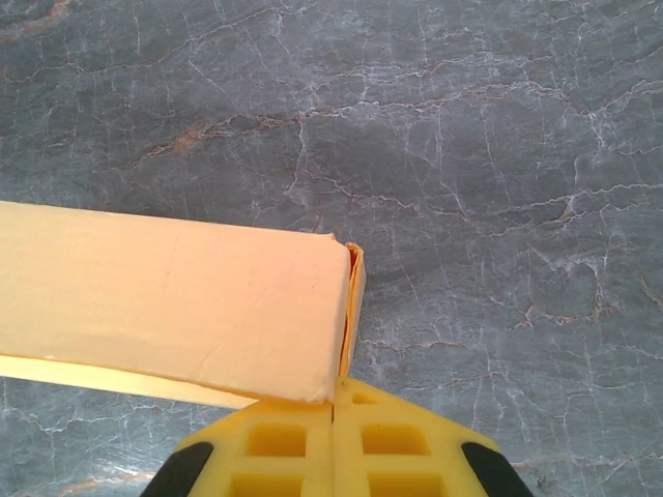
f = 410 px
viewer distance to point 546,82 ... 8.0 inches
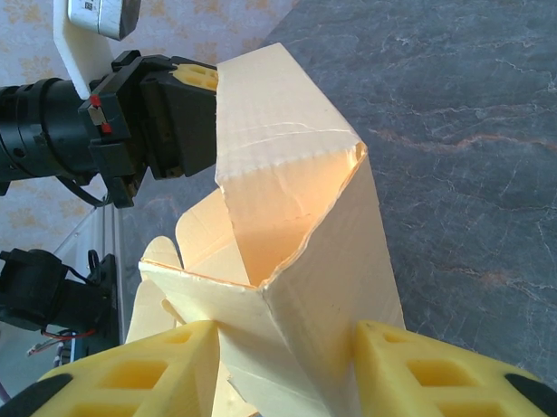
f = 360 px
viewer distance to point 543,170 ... 9.1 inches
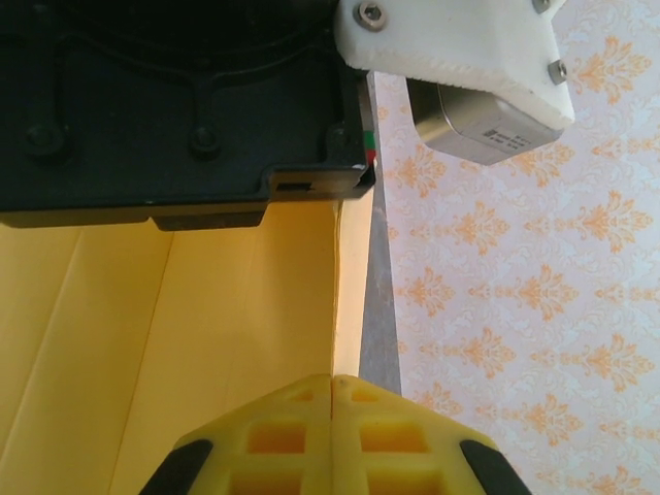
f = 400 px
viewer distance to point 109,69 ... 2.5 inches
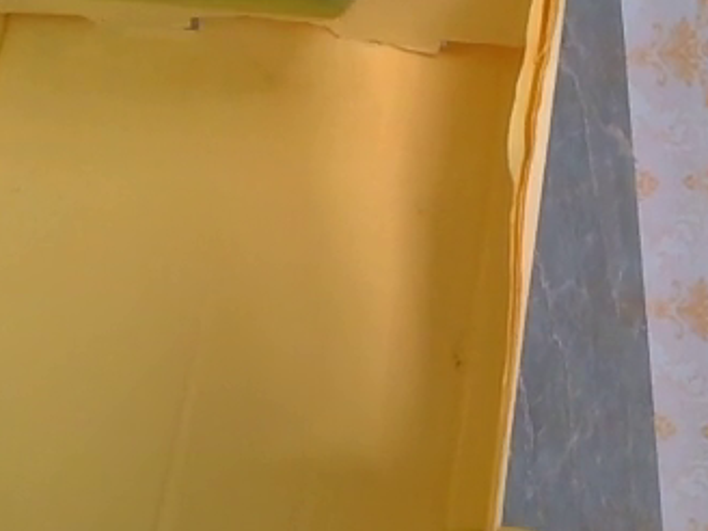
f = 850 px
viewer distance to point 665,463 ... 18.7 inches
